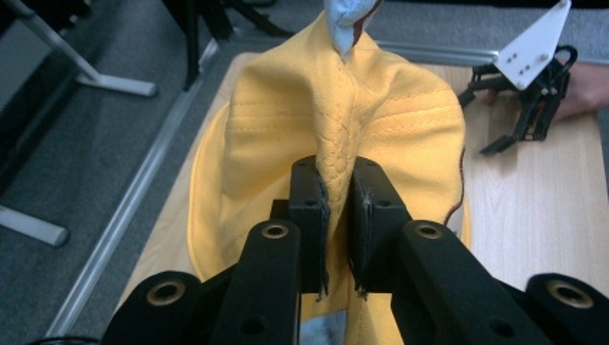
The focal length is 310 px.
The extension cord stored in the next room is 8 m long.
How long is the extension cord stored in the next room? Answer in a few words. 8 m
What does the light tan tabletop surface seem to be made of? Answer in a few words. Wood or wood laminate
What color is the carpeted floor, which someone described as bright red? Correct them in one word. Gray
How far off is the yellow hat at <338, 135> from whoever took this picture? 9.2 centimeters
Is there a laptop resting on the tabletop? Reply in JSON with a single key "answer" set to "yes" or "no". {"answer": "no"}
